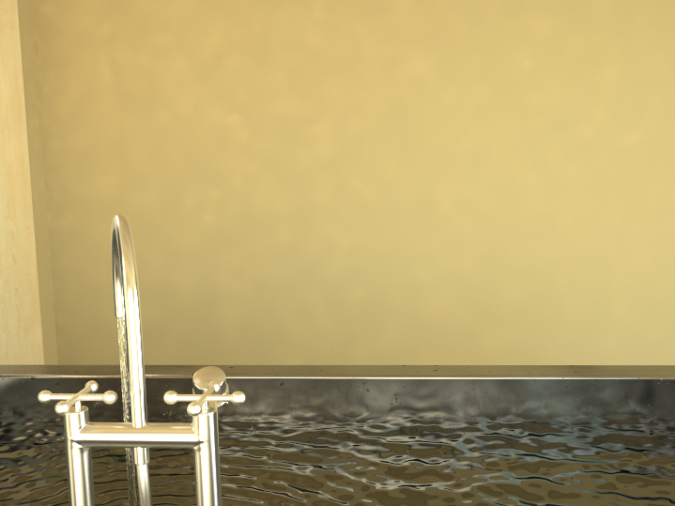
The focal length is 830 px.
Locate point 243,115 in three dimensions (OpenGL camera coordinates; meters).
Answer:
(-0.49, 0.71, -4.31)

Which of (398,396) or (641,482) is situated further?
(398,396)

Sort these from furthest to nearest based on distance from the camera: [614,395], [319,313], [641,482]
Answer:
1. [319,313]
2. [614,395]
3. [641,482]

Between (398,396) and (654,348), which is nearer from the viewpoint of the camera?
(398,396)

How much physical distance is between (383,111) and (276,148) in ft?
1.92

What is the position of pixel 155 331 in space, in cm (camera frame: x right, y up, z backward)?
(-99, -43, -452)

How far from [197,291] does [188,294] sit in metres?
0.06

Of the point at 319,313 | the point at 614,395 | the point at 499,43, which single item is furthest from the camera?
the point at 319,313

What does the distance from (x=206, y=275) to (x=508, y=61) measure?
1.91 metres

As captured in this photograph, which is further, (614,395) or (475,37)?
(475,37)

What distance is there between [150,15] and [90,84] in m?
0.48

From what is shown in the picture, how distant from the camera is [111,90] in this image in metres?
4.37

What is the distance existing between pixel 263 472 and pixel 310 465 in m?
0.10

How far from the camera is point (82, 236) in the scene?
14.7 feet

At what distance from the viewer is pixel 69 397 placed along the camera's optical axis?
1037 mm

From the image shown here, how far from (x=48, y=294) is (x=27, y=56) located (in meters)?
1.26

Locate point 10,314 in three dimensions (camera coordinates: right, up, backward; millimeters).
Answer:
(-1599, -303, -4086)

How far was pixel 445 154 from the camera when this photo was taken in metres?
4.21

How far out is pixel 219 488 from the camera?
103 centimetres

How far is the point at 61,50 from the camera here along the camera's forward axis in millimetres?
4370

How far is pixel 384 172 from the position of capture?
4258mm

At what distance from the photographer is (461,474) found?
1648 millimetres

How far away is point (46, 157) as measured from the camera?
4.46 m
